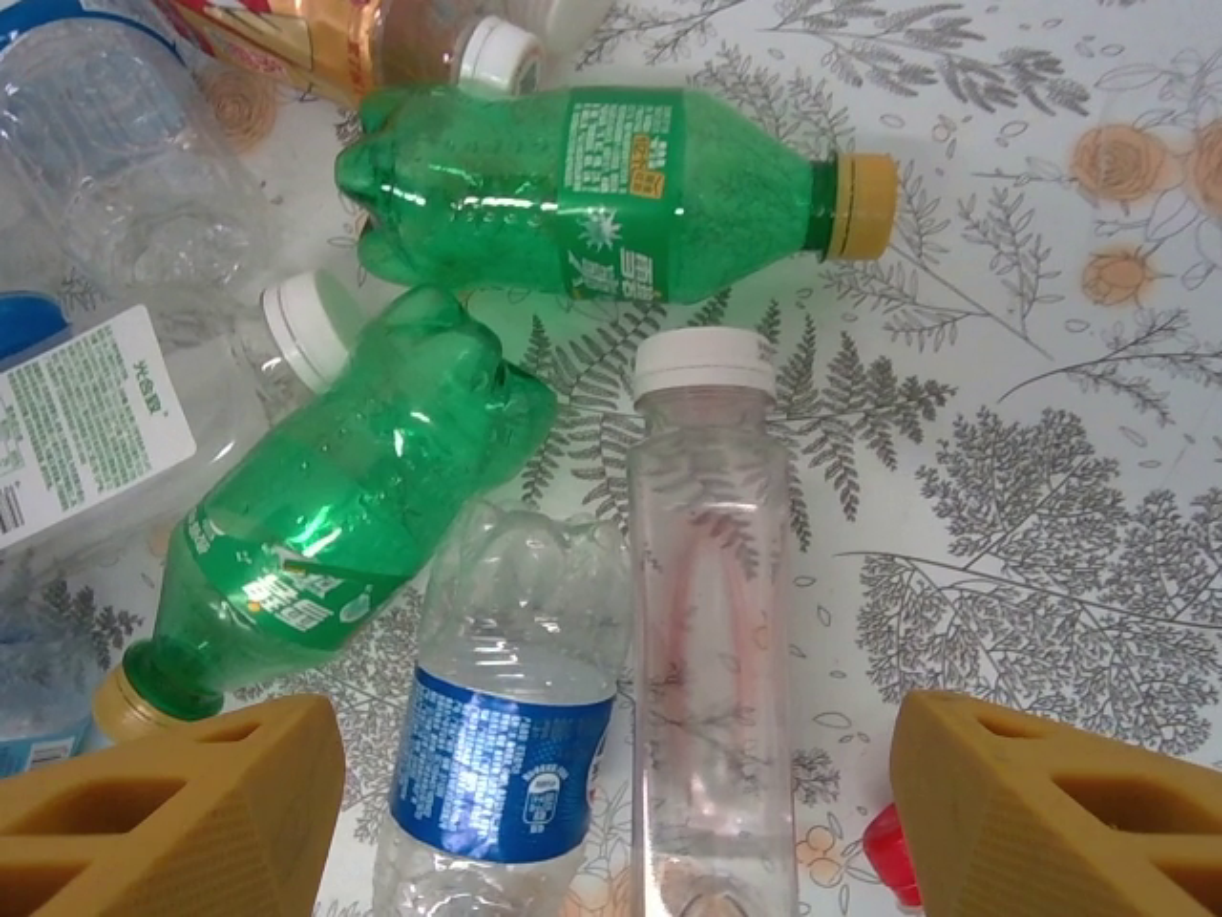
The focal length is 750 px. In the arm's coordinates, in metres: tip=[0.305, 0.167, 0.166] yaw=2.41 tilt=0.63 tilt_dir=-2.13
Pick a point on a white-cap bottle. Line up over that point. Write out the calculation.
White-cap bottle: pixel (713, 631)
Spot straight below the gripper: (669, 646)
Gap right in the image ≈ 0.011 m
Gap up in the image ≈ 0.004 m
Image right, in the arm's axes = (cos(yaw), sin(yaw)) = (cos(2.41), sin(2.41)) = (-0.744, 0.668)
Image up, in the arm's axes = (-sin(yaw), cos(yaw)) = (-0.668, -0.744)
Move = gap right × image right + gap up × image up = 0.011 × (-0.744, 0.668) + 0.004 × (-0.668, -0.744) = (-0.011, 0.004) m
New position = tip + move = (0.305, 0.167) + (-0.011, 0.004) = (0.294, 0.171) m
Distance to move = √((-0.011)² + 0.004²) = 0.012 m
Lined up before the move (within 0.02 m)? 0.012 < 0.02, so yes
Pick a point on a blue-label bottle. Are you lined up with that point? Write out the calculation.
Blue-label bottle: pixel (506, 747)
Spot straight below the gripper: (669, 646)
Gap right in the image ≈ -0.040 m
Gap up in the image ≈ -0.023 m
Image right, in the arm's axes = (cos(yaw), sin(yaw)) = (cos(2.41), sin(2.41)) = (-0.744, 0.668)
Image up, in the arm's axes = (-sin(yaw), cos(yaw)) = (-0.668, -0.744)
Move = gap right × image right + gap up × image up = -0.040 × (-0.744, 0.668) + (-0.023) × (-0.668, -0.744) = (0.045, -0.010) m
New position = tip + move = (0.305, 0.167) + (0.045, -0.010) = (0.350, 0.157) m
Distance to move = √(0.045² + (-0.010)²) = 0.046 m
Lined up (within 0.02 m)? 0.046 ≥ 0.02, so no
